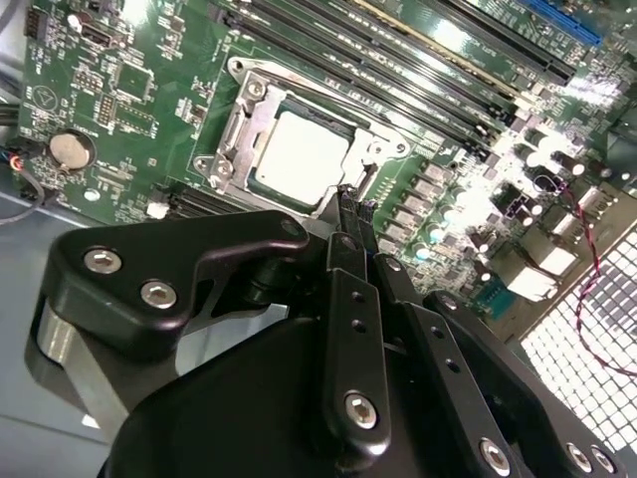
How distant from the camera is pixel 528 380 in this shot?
96 millimetres

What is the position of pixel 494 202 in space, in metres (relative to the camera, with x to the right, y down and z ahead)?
(0.104, -0.020, 0.231)

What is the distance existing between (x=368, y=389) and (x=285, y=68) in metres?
0.167

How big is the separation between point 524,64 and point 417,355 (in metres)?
0.169

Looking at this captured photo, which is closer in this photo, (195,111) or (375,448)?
(375,448)

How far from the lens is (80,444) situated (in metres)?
0.329

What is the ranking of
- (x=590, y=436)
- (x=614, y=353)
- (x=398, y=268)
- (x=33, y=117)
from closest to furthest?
(x=590, y=436)
(x=398, y=268)
(x=614, y=353)
(x=33, y=117)

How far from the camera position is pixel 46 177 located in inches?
8.81

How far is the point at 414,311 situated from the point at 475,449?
0.126 ft

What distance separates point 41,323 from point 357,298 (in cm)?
6.6

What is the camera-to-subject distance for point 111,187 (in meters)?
0.226

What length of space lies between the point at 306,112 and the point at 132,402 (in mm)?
166

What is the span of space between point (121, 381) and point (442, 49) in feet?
0.629

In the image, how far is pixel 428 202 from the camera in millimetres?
231

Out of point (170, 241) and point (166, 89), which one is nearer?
point (170, 241)

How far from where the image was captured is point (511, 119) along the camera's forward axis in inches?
7.49

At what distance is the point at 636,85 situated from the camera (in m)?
0.198

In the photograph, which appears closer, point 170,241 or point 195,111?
point 170,241

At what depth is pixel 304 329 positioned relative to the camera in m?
0.088

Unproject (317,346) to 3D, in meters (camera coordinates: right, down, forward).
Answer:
(0.000, 0.023, 0.083)

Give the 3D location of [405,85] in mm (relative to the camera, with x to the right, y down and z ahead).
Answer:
(44, -75, 196)

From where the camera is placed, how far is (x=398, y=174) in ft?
0.729

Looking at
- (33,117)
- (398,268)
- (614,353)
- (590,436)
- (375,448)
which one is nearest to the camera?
(375,448)
